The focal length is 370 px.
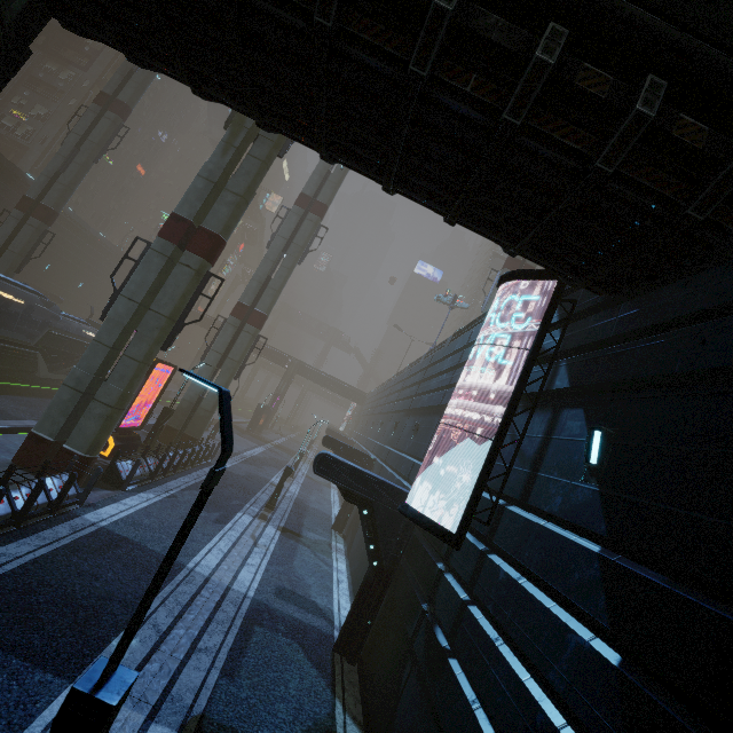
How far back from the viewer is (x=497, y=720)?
15.9 feet

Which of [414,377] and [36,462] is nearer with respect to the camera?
[36,462]

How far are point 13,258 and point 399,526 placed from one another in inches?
1141

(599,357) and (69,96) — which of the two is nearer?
(599,357)

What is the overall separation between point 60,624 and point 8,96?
2572 inches

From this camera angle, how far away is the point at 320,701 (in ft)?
27.8

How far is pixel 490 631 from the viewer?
5.84m

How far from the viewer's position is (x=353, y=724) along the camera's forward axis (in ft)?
27.2

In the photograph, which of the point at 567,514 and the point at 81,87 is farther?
the point at 81,87

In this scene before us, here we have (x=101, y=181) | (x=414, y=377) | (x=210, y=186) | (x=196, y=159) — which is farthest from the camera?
(x=196, y=159)

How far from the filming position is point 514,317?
11422 mm

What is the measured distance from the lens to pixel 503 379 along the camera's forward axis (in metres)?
9.98

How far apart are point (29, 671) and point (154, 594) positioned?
464 cm

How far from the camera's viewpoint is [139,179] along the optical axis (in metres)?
59.9

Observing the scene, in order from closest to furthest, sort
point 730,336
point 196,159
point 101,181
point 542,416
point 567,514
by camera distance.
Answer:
point 730,336 → point 567,514 → point 542,416 → point 101,181 → point 196,159

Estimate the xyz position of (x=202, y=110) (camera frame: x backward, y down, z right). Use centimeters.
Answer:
(-7344, -5129, -3293)

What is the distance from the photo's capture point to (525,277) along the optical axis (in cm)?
908

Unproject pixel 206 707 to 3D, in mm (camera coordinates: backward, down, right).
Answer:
(-6988, 6497, -3046)

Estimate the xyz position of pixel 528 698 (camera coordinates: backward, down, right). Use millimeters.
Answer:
(-4559, 4124, 2016)

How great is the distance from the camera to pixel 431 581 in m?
8.46

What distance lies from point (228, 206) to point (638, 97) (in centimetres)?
1323

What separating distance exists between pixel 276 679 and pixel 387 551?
4.02 metres

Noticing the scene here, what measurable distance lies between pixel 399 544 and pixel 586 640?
23.7 feet
